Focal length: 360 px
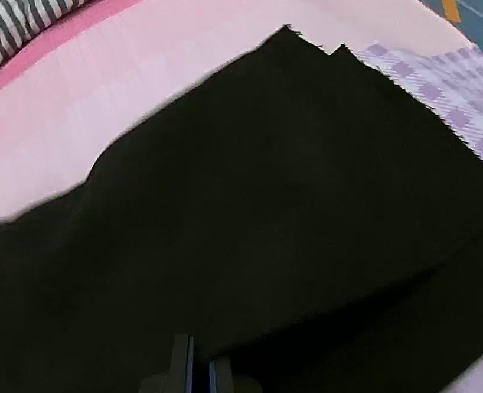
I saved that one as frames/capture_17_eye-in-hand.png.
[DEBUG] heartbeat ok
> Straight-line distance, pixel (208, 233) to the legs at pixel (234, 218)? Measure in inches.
0.5 in
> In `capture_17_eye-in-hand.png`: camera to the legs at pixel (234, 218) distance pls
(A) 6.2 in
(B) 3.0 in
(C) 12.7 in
A
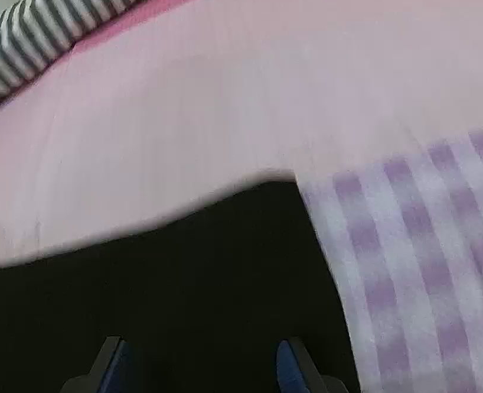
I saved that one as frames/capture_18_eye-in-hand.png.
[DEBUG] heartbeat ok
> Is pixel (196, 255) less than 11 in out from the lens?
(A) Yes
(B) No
A
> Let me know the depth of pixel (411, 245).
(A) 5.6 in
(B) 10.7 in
A
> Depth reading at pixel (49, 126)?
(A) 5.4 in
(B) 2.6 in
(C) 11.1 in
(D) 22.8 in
C
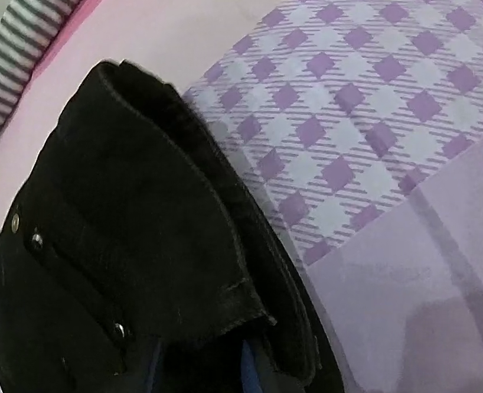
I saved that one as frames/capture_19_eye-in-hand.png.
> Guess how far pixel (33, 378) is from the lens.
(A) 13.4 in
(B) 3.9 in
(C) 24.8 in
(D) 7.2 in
D
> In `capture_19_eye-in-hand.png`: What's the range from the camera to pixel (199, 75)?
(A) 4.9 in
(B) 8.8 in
B
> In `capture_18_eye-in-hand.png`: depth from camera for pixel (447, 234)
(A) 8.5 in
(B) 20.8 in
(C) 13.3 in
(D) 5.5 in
D
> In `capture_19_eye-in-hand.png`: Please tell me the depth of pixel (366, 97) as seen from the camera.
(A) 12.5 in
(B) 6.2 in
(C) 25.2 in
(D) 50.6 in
B
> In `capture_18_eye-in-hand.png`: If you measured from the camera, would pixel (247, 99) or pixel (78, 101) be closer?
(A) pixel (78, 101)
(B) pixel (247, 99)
B
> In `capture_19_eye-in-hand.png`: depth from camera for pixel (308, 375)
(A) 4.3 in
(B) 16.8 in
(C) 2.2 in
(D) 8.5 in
A
